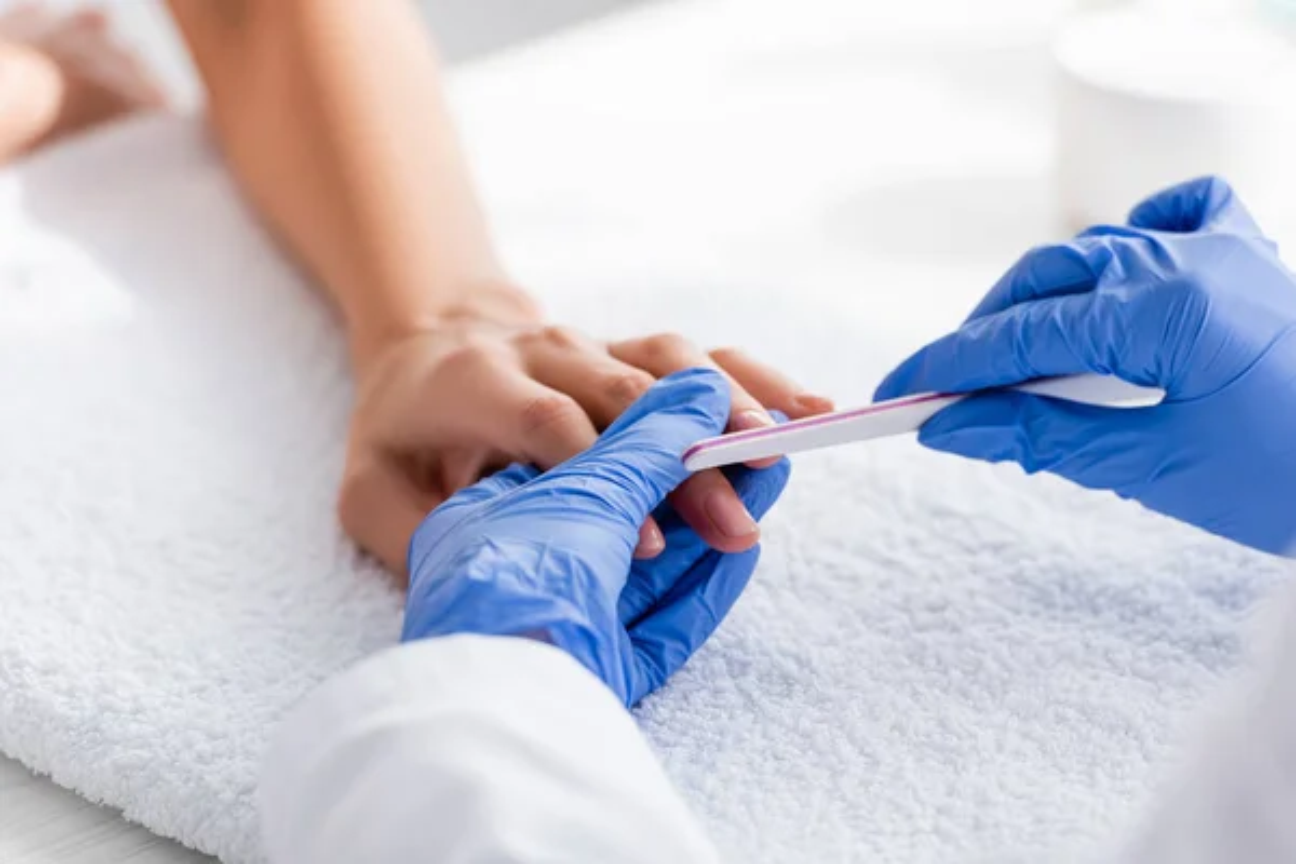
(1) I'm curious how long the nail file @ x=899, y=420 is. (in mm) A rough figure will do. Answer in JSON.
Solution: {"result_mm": 165}
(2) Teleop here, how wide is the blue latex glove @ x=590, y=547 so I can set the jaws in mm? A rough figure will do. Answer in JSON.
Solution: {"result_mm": 81}
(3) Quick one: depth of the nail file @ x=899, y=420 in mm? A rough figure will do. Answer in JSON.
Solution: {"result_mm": 852}
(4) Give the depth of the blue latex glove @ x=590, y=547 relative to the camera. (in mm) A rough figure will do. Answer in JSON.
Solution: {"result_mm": 792}
